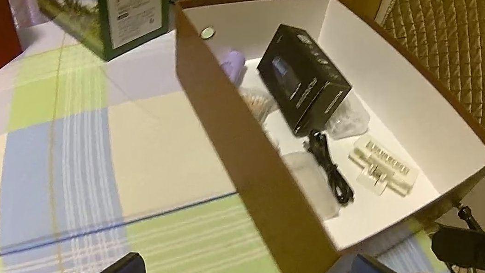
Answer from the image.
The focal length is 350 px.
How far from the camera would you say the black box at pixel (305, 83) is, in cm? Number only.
39.2
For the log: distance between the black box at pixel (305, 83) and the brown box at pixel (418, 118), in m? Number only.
0.156
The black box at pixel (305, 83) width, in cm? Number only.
8.7
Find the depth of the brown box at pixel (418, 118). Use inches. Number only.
15.8
